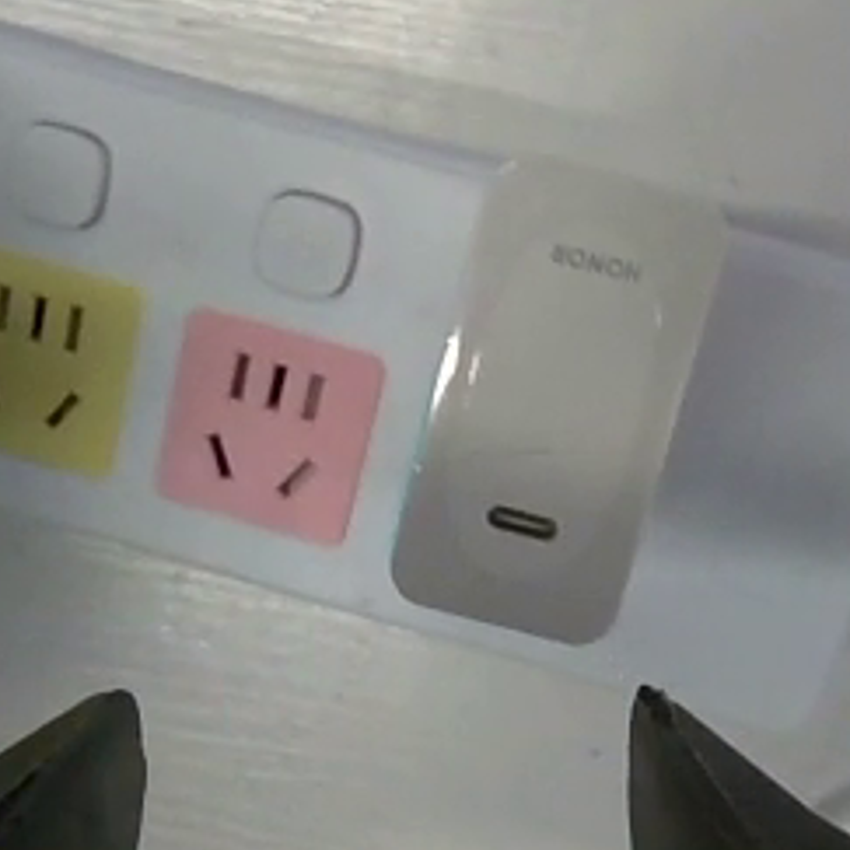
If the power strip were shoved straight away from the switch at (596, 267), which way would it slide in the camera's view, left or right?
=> left
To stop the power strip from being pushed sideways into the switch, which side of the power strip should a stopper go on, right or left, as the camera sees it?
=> right
